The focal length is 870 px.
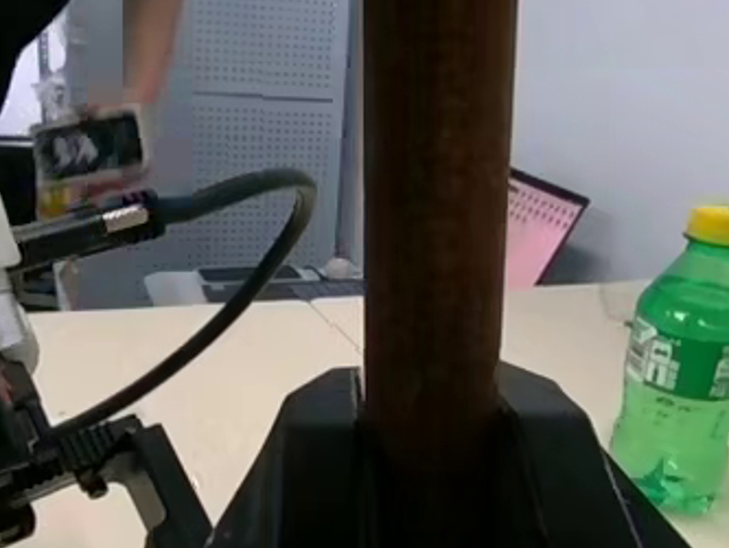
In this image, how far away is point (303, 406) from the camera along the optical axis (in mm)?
81

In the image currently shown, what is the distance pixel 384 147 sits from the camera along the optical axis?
74mm

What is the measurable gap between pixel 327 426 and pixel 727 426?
42.7 centimetres

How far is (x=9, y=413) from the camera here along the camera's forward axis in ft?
0.58

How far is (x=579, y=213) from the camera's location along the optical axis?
105.0 centimetres

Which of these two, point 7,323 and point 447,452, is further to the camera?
point 7,323

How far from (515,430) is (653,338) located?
40.3 cm

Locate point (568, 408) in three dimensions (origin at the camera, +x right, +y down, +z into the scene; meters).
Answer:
(0.018, 0.012, 0.079)

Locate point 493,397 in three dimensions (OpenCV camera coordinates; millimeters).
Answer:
(12, 11, 79)

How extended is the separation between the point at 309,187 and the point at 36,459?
9.7cm

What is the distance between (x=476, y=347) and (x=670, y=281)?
16.32 inches

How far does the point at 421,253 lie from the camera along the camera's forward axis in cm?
7.4

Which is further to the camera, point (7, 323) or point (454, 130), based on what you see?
point (7, 323)

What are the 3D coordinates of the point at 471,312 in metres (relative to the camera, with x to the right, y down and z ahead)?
(0.009, 0.003, 0.075)

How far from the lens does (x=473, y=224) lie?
74mm

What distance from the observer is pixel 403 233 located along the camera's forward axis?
74 mm

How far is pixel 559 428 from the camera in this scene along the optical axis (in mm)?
76

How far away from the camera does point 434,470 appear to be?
77mm

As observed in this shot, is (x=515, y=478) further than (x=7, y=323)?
No

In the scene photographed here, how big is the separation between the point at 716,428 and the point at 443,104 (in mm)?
426
